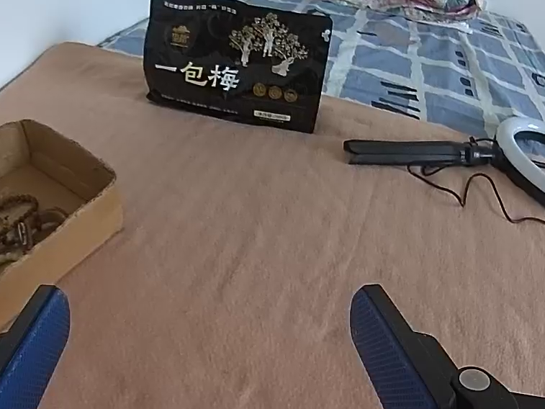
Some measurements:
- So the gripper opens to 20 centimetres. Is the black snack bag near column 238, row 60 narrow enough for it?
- yes
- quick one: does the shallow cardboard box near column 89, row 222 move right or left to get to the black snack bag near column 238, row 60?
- right
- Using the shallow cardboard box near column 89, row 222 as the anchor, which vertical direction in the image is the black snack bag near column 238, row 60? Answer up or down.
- up
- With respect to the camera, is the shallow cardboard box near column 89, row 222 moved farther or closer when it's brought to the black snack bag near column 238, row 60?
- farther
